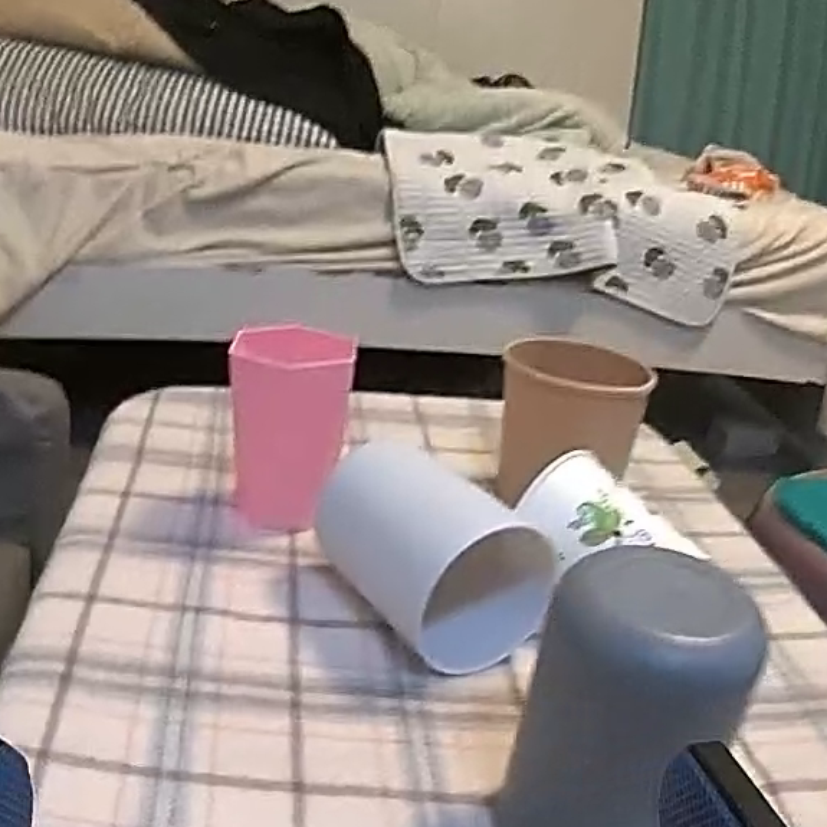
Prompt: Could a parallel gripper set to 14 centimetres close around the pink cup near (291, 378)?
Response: yes

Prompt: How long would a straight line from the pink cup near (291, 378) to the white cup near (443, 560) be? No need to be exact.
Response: 13 centimetres

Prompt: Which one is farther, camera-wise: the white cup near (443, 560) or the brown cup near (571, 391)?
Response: the brown cup

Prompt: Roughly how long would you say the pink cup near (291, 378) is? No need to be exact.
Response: 11 centimetres

